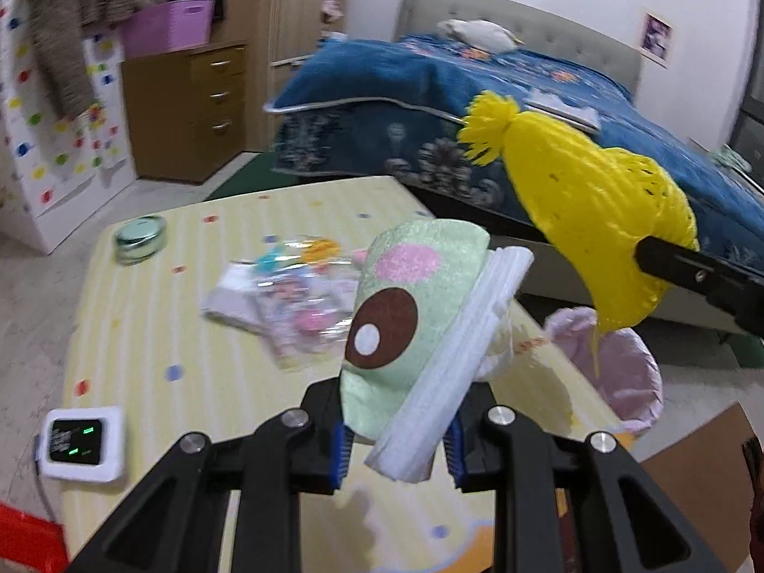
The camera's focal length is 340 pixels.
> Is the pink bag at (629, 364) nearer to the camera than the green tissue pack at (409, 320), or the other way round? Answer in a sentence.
Of the pink bag at (629, 364) and the green tissue pack at (409, 320), the one nearer the lens is the green tissue pack.
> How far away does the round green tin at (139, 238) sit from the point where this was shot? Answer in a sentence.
The camera is separated from the round green tin at (139, 238) by 30 cm.
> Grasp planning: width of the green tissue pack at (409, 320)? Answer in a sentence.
For the green tissue pack at (409, 320), the width is 5 cm.
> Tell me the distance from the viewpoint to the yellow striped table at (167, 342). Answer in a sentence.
From the viewpoint of this photo, the yellow striped table at (167, 342) is 24 cm away.
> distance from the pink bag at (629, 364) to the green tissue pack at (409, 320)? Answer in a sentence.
A straight line from the pink bag at (629, 364) to the green tissue pack at (409, 320) would be 66 cm long.
